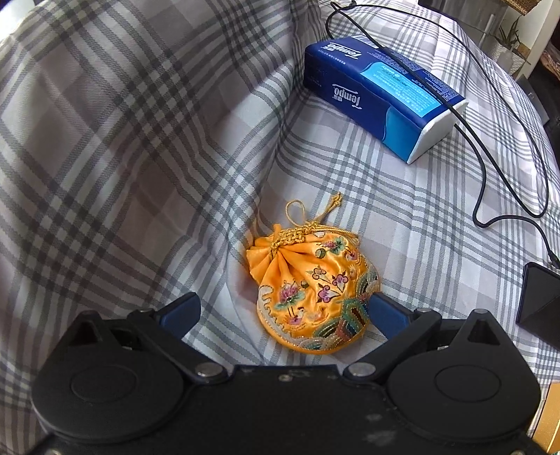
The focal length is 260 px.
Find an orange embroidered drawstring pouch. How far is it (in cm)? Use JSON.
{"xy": [312, 287], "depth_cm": 14.4}
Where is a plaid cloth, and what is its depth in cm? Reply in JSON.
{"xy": [140, 140], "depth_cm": 12.2}
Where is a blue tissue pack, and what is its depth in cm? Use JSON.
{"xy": [378, 91], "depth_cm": 20.2}
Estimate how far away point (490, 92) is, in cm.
31.1
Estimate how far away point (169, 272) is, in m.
0.17
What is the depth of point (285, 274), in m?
0.15
